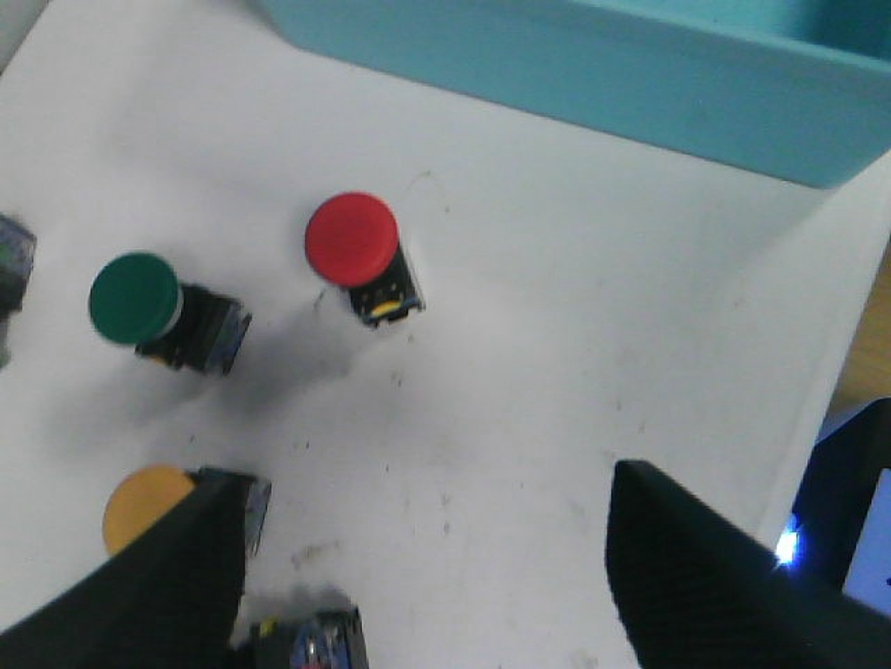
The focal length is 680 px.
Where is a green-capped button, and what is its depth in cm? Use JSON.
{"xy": [134, 296], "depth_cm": 28.0}
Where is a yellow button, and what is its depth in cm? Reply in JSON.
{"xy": [146, 506], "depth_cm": 25.8}
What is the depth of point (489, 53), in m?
0.305
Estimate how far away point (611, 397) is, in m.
0.312
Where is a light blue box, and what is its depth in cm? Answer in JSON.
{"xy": [599, 77], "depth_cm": 29.0}
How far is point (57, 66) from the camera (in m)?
0.400
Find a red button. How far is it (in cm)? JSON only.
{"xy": [351, 237], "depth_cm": 27.2}
